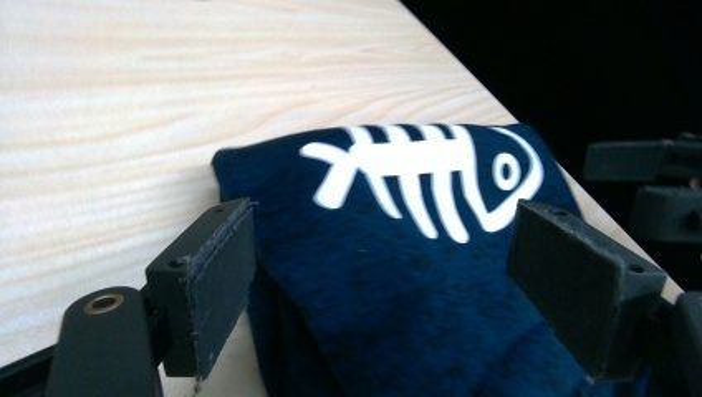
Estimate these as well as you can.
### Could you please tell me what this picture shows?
A dark blue piece of fabric with a white fish skeleton design lies on a pale wooden surface between the black jaws of a gripper.

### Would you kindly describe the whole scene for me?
A dark blue fabric item printed with a white fish skeleton rests on a light surface with a wood grain. Two black gripper jaws are positioned on either side of it, with more dark gripper parts at the edges of the view. Beyond the edge of the surface, the upper right of the background is black.

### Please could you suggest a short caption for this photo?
Gripper over blue fishbone-print fabric

### Between pixel (348, 144) and pixel (595, 331), what's the distance in inches?
around 4.3 inches

### camera to pixel (595, 331) distance pls
Report lengths in inches.
around 2.8 inches

### is pixel (348, 144) more distant from the lens than the cloth seen at (431, 298)
yes

